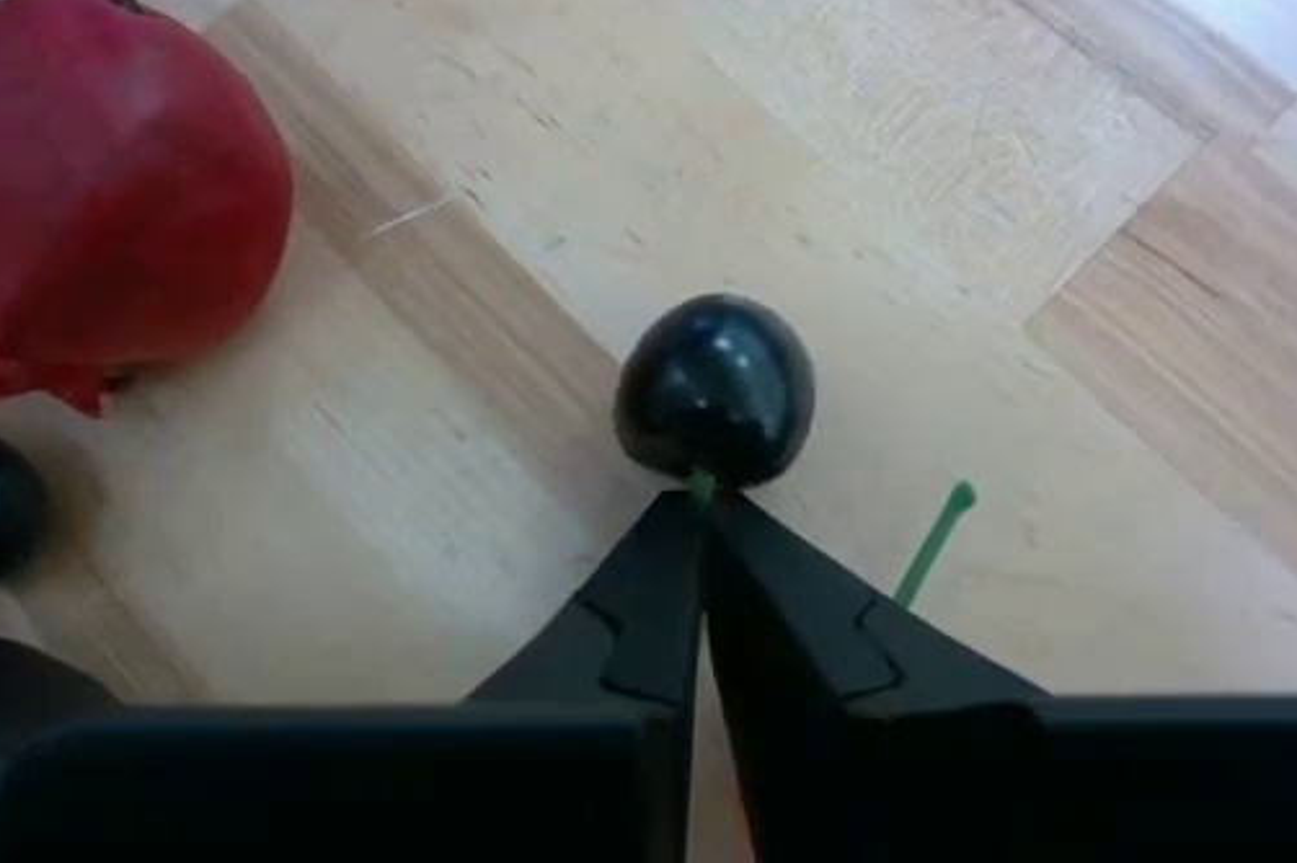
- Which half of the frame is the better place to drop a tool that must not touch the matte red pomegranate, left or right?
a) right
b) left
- a) right
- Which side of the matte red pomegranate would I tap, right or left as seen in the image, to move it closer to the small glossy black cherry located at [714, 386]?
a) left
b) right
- a) left
